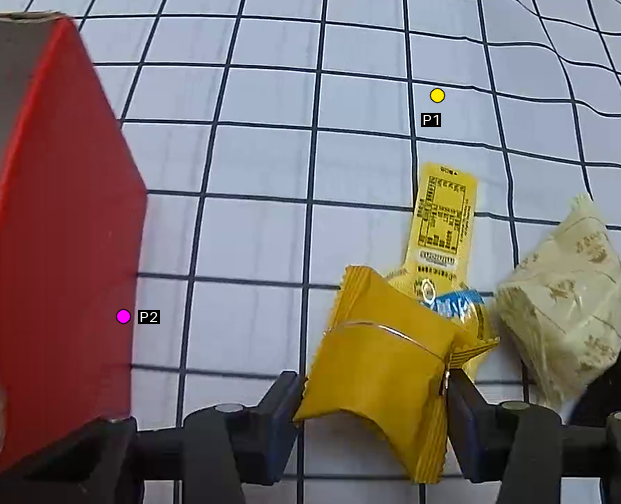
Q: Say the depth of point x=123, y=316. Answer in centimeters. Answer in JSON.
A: {"result_cm": 18.7}
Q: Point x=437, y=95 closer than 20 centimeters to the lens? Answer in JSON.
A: {"result": false}
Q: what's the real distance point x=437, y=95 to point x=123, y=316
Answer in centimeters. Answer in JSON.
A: {"result_cm": 18.3}
